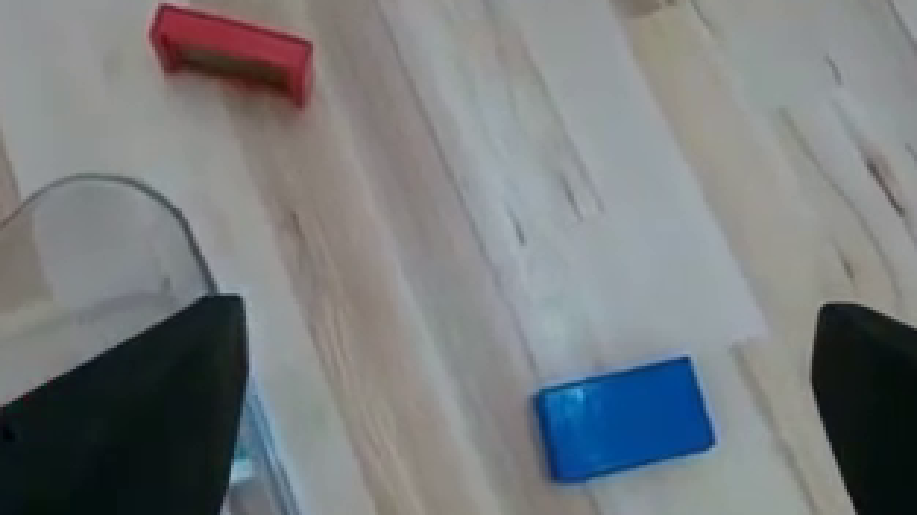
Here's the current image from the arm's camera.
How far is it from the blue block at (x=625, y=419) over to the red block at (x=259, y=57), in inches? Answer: 7.8 inches
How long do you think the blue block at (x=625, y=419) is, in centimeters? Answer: 6.3 centimeters
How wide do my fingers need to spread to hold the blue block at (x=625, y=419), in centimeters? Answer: 3.4 centimeters
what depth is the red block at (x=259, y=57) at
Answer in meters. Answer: 0.370 meters
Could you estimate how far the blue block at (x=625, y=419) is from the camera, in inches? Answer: 14.1 inches
